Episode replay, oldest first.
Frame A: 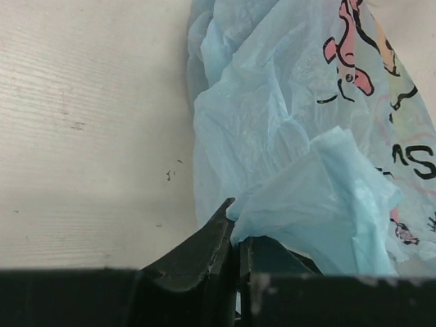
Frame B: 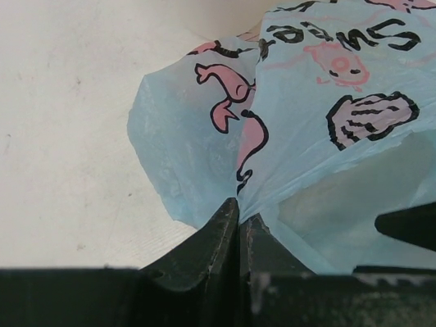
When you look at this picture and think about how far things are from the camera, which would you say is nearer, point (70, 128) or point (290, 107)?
Point (290, 107), it seems.
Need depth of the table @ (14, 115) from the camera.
The table @ (14, 115) sits about 0.419m away.
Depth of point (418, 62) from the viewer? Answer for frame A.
The depth is 0.499m.
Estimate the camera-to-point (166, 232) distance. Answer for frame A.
I'd say 0.321m.
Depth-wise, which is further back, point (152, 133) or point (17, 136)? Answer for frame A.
Point (152, 133) sits farther back.
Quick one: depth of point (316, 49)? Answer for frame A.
0.233m.
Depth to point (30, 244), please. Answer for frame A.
0.271m.
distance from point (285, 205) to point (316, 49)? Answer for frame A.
Around 0.160m, point to point.
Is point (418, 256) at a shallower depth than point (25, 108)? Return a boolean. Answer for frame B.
true
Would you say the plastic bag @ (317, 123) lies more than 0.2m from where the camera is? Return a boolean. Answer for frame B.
false
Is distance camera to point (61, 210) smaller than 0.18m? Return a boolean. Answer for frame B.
false
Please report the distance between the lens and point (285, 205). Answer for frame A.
That's 0.109m.
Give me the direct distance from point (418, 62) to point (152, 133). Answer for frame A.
About 0.418m.
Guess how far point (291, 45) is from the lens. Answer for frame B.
It's 0.177m away.
